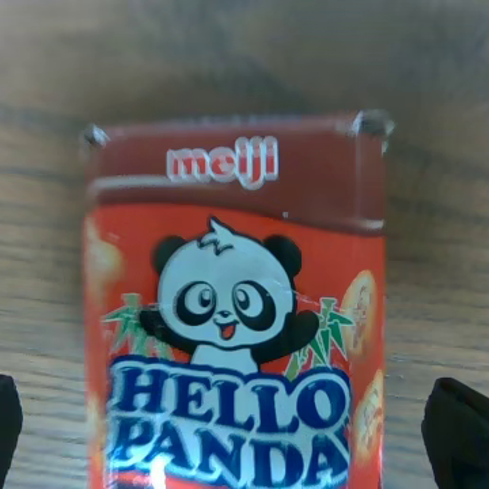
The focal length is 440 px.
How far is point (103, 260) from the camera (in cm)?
9.6
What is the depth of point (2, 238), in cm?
14.7
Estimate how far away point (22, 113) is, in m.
0.147
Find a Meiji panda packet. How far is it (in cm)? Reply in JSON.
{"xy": [234, 219], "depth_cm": 9.1}
